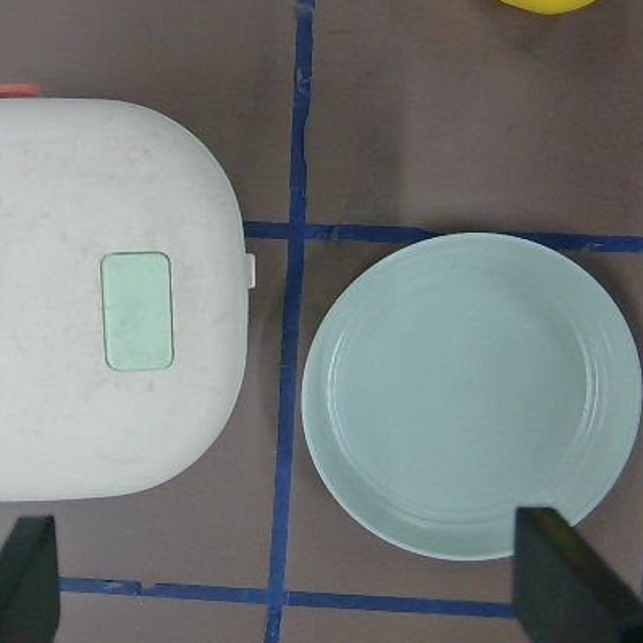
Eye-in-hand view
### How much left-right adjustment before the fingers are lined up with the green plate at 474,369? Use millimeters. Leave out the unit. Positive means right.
139

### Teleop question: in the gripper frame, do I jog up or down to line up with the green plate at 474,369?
down

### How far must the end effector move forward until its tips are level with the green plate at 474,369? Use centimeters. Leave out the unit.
29.4

